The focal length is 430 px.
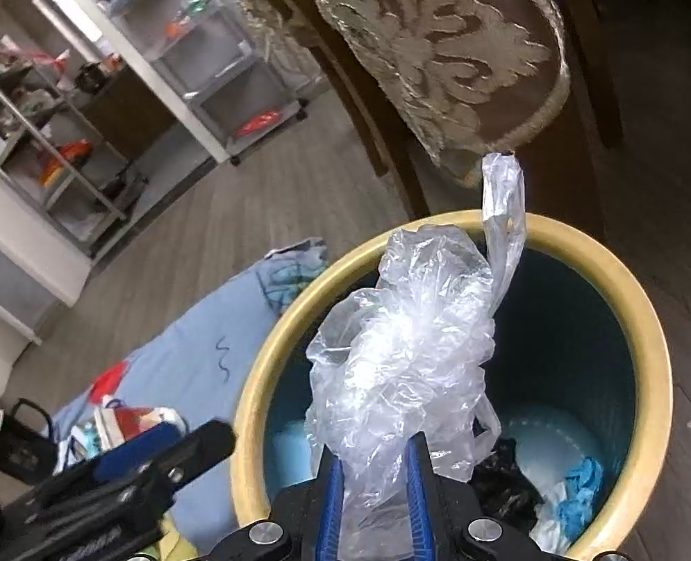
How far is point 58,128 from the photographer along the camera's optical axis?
8.132ft

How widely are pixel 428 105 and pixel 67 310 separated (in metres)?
2.415

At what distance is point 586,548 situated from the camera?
4.76 inches

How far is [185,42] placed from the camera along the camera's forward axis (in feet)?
4.569

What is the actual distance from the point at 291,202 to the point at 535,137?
905 millimetres

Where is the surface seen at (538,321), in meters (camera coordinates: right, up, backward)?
(0.141, -0.027, -0.289)

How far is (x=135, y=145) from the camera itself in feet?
10.810

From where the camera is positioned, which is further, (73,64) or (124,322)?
(73,64)

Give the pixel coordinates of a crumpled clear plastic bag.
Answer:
(412, 359)

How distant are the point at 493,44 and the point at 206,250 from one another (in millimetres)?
1155

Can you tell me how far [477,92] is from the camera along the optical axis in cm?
21.0

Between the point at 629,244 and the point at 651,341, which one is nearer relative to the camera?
the point at 651,341

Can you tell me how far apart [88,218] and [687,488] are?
2996 mm

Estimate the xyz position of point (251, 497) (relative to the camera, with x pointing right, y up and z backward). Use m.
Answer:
(-0.059, -0.128, -0.229)

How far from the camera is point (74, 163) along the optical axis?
2013 mm

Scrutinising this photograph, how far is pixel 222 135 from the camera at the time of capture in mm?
1662

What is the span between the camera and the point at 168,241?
1.512 meters

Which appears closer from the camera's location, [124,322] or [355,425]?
[355,425]
